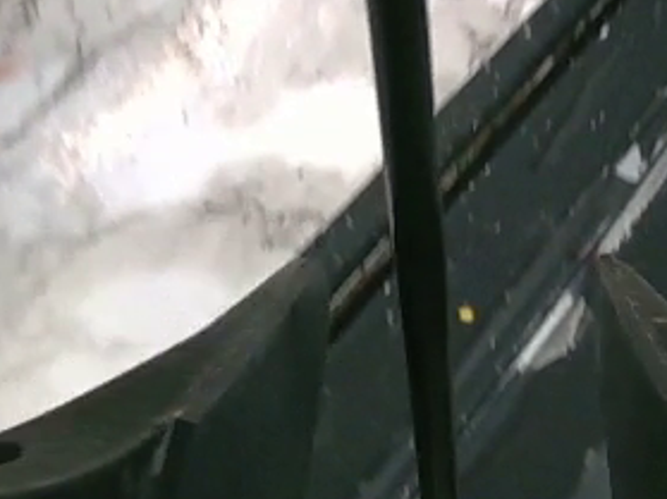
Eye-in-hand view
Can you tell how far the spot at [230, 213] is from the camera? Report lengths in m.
0.269 m
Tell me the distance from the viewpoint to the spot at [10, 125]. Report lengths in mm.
235 mm
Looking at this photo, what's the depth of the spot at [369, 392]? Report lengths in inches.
11.9 in
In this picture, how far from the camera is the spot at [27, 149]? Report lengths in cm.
23.8 cm
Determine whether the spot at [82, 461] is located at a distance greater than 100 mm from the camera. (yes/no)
no
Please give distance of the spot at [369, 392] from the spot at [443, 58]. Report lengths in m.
0.110 m
